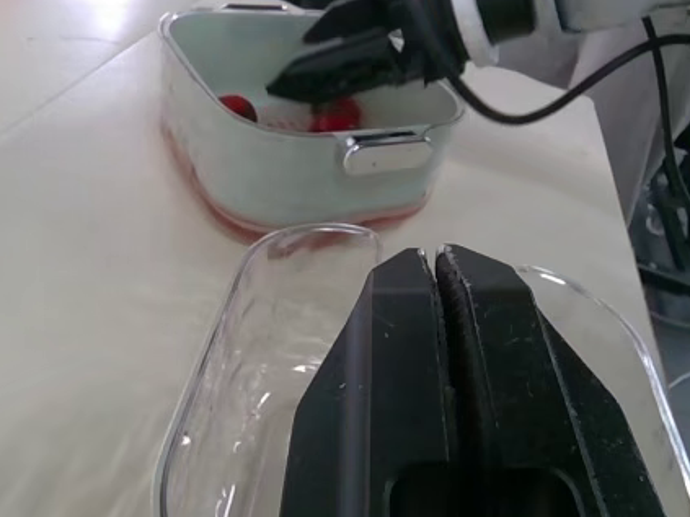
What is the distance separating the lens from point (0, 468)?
8.79 inches

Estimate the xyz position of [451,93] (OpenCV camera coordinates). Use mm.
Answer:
(58, -89, 342)

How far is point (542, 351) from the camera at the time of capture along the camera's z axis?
0.217ft

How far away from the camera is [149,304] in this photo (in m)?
0.293

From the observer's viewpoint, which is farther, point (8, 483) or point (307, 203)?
point (307, 203)

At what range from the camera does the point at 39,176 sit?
0.349m

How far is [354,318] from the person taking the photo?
7.5 centimetres

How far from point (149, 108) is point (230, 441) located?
257 mm

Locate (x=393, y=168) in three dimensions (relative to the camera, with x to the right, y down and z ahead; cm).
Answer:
(2.5, -4.5, 31.9)

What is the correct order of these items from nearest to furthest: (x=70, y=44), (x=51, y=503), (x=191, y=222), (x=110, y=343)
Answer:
1. (x=51, y=503)
2. (x=110, y=343)
3. (x=191, y=222)
4. (x=70, y=44)

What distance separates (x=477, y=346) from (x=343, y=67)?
11.40 inches

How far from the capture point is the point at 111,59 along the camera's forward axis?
466 millimetres

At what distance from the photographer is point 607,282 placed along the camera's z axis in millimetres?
381

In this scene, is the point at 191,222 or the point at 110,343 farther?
the point at 191,222

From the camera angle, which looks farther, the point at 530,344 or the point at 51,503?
the point at 51,503

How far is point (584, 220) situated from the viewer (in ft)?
1.442

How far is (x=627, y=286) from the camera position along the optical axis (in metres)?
0.384

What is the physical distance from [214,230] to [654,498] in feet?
0.981

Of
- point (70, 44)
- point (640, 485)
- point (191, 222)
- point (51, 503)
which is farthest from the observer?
point (70, 44)

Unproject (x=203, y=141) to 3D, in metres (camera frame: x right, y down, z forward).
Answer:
(-0.069, -0.058, 0.316)

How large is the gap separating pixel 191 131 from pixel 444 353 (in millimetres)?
282

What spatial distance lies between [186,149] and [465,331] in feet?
0.962

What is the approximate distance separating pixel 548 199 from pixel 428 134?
171 mm
